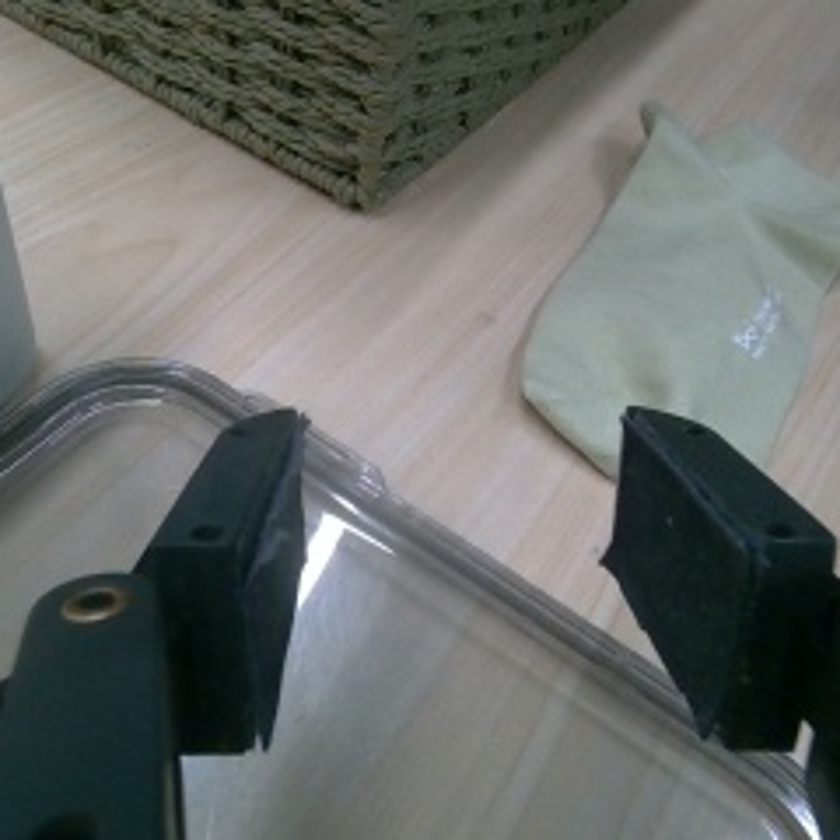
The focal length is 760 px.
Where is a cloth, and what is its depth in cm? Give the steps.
Pixel: (673, 323)
Edges: (583, 250), (803, 365)
Size in the image = sqrt((803 - 583)^2 + (365 - 250)^2) = 248 px
Real size ≈ 7.5 cm
Depth = focal length * real size / size in the image = 760 * 7.5 / 248 = 23.0 cm
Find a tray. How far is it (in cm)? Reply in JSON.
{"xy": [477, 726], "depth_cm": 15.0}
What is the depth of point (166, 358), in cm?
19.6
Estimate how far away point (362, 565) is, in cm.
16.7
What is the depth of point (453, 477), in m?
0.186
